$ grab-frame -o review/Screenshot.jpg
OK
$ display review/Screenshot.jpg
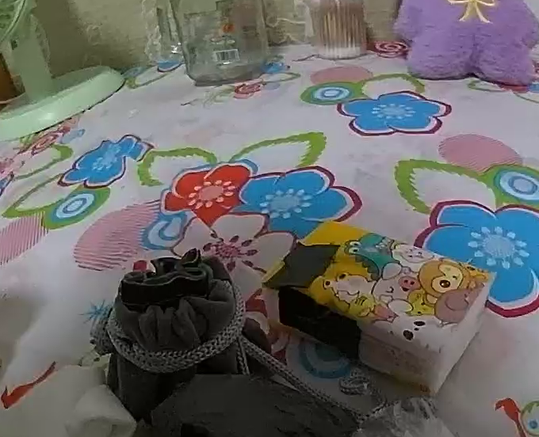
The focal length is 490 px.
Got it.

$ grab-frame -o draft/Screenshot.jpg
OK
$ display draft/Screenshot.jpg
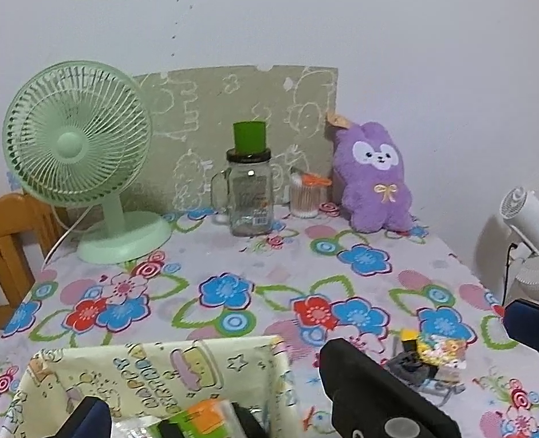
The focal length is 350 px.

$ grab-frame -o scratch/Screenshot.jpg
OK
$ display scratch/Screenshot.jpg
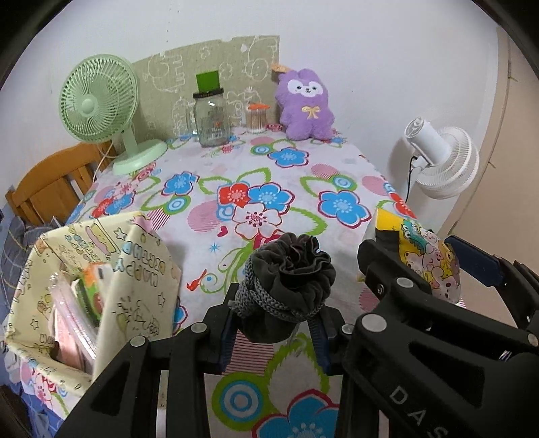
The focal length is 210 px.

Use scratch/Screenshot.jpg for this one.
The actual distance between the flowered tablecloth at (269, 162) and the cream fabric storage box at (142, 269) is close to 315 millimeters.
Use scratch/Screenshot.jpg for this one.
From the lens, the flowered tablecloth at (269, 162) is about 385 millimeters away.
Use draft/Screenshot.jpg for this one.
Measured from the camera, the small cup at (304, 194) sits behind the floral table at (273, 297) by 204 millimeters.
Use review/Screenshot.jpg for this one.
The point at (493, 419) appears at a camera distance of 139 millimeters.
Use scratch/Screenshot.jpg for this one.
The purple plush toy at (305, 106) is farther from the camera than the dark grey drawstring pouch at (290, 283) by 338 millimeters.
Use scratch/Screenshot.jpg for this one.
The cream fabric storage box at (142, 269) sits 137 millimeters from the camera.
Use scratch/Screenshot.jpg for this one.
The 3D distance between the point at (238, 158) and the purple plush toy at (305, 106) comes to 209 millimeters.
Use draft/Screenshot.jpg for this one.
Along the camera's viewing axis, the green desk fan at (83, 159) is 415 millimeters out.
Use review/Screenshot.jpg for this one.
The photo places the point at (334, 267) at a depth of 177 millimeters.
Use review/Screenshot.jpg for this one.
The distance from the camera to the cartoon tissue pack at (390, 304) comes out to 156 millimeters.
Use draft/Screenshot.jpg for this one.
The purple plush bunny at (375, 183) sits 603 millimeters from the camera.
